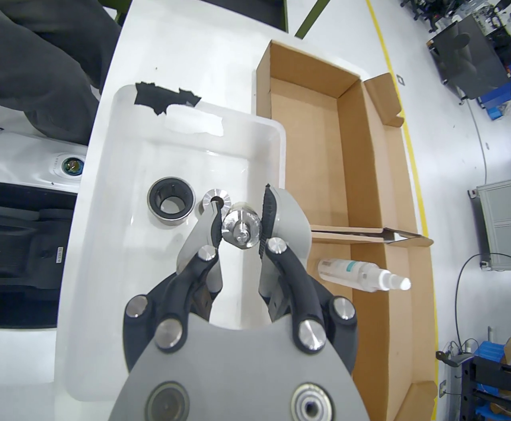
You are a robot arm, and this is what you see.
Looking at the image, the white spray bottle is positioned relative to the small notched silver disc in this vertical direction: down.
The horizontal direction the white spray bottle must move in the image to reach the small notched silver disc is left.
